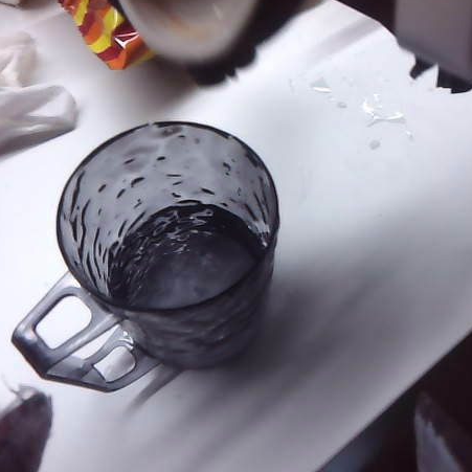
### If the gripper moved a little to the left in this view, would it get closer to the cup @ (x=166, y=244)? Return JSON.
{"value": "yes"}

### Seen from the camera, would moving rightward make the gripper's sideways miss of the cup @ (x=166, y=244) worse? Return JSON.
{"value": "yes"}

